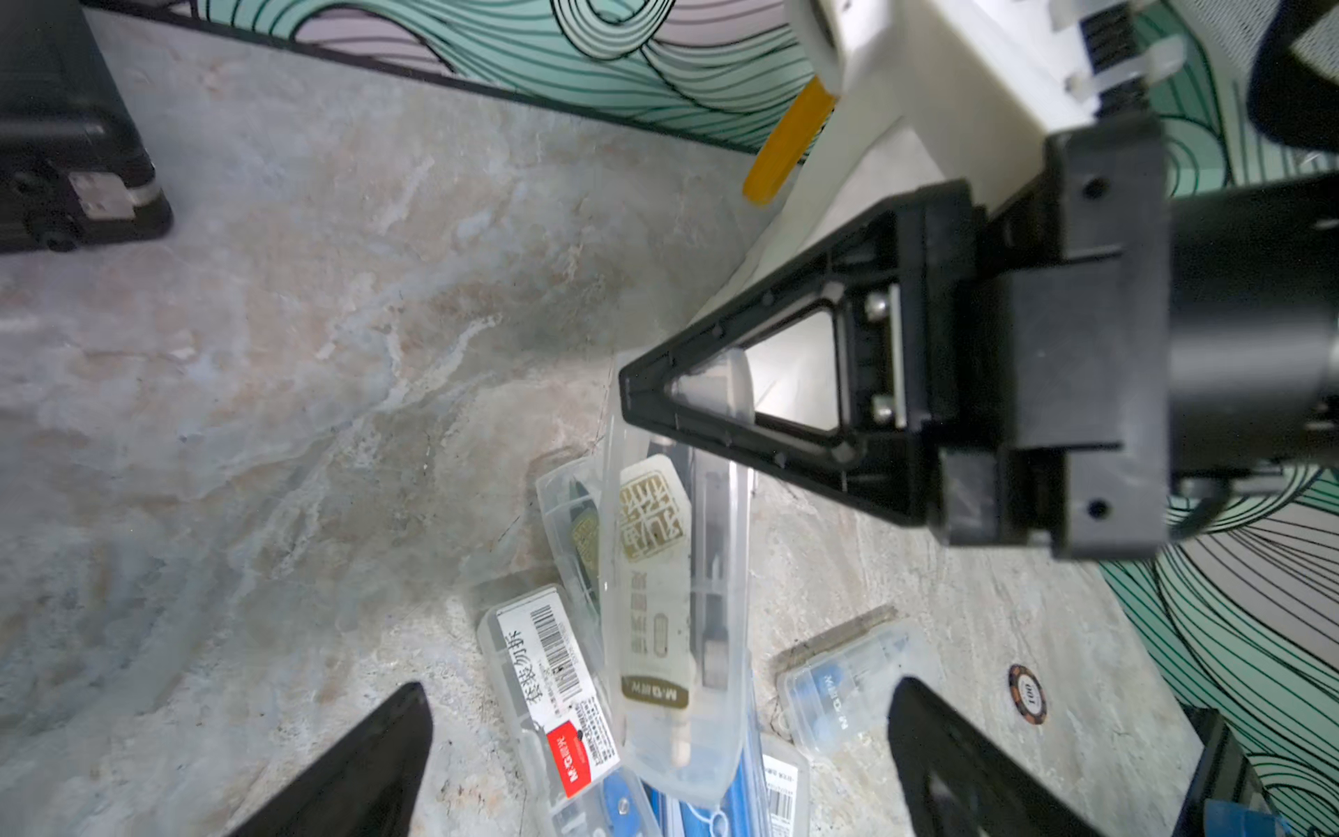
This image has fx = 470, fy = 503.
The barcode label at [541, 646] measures 0.03 metres across.
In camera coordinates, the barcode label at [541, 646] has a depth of 0.22 metres.
